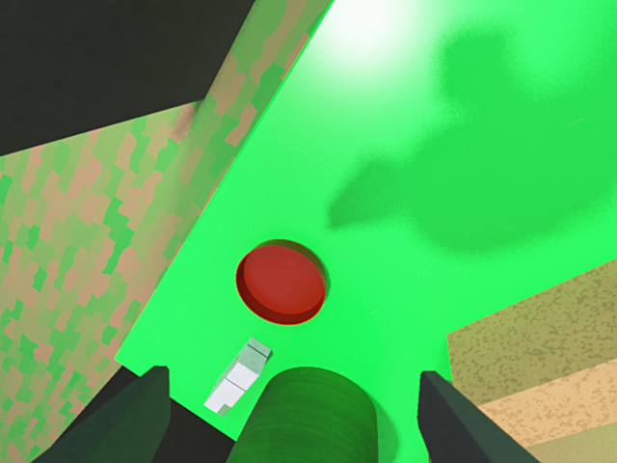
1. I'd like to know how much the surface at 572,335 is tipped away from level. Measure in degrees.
90
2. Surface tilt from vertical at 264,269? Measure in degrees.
90
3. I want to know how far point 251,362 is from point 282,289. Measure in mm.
65
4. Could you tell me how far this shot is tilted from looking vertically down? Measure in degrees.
28
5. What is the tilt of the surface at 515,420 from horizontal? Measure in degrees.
0
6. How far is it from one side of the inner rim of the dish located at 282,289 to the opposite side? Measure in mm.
66
